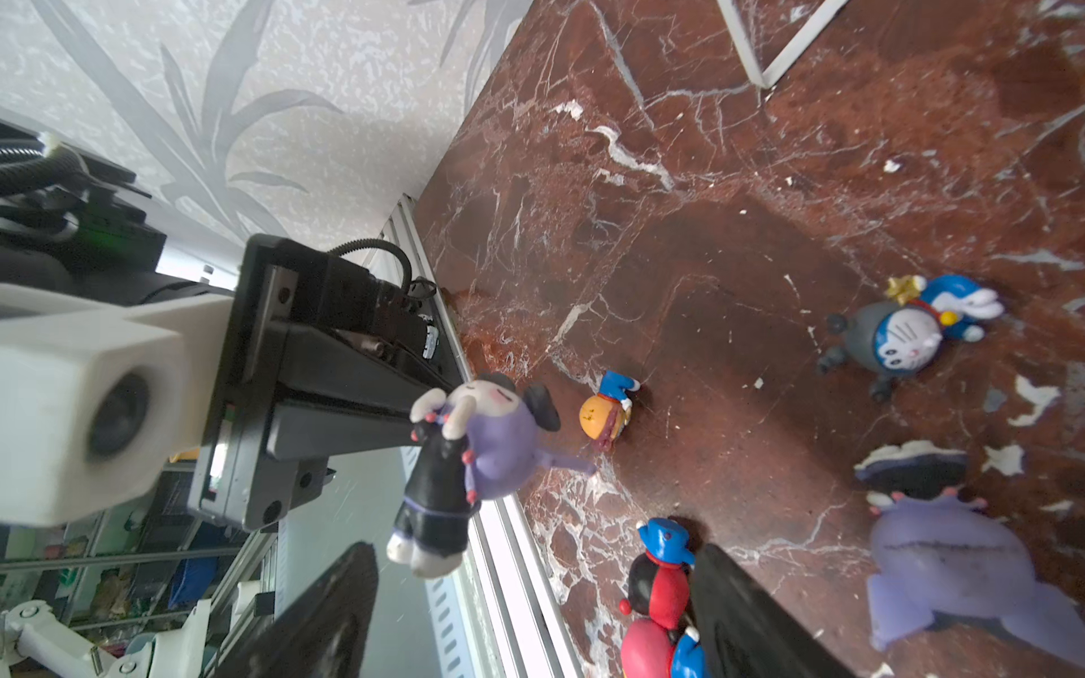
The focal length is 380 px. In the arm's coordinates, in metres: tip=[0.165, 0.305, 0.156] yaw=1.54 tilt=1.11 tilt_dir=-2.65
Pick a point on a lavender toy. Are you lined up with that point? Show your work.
Lavender toy: pixel (476, 427)
Where the gripper would land if lowered vertically: (731, 540)
Gap right in the image ~ -0.009 m
Gap up in the image ~ 0.030 m
Image right, in the arm's axes = (cos(yaw), sin(yaw)) = (cos(1.54), sin(1.54)) = (0.031, 1.000)
Image up, in the arm's axes = (-sin(yaw), cos(yaw)) = (-1.000, 0.031)
Move = gap right * image right + gap up * image up = -0.009 * (0.031, 1.000) + 0.030 * (-1.000, 0.031) = (-0.030, -0.008) m
Target = tip + move = (0.165, 0.305) + (-0.030, -0.008) = (0.135, 0.297) m
Length of the move = sqrt((-0.030)**2 + (-0.008)**2) = 0.031 m
Lined up (within 0.02 m)? 0.031 >= 0.02, so no
